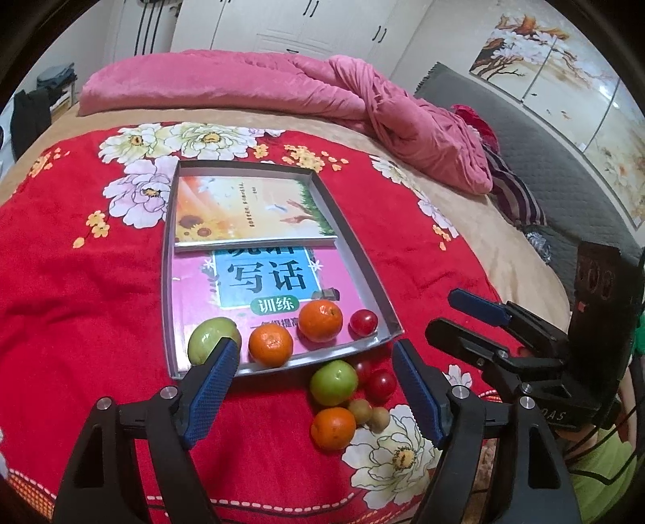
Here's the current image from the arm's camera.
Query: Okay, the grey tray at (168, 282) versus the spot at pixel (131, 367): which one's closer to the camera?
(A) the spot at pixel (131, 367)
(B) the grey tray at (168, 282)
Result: A
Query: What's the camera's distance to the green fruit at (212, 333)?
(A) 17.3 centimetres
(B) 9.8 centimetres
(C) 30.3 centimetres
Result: A
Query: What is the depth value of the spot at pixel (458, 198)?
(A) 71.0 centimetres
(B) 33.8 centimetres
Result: A
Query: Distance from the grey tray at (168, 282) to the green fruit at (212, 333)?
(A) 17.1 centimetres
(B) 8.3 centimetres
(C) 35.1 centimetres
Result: B
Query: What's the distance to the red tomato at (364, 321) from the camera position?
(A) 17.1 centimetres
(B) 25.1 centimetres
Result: B
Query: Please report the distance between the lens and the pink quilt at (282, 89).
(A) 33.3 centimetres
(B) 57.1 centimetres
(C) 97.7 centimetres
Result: B
